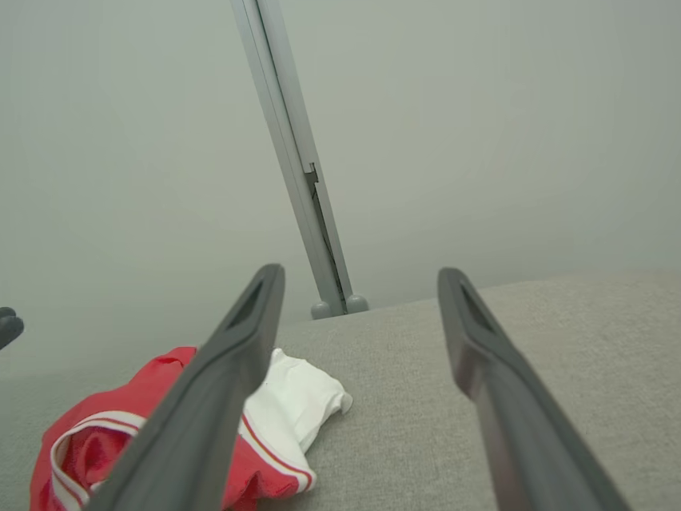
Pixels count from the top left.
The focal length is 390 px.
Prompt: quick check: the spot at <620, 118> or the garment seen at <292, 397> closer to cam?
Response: Should be the garment seen at <292, 397>.

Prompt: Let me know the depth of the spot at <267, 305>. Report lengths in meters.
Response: The camera is 0.092 m from the spot at <267, 305>.

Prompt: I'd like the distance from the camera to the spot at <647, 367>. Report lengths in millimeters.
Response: That's 260 mm.

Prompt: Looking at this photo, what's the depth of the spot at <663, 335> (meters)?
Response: 0.284 m.

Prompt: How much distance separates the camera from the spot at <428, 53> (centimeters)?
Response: It's roughly 57.1 cm from the lens.

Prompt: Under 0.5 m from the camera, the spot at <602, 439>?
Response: Yes

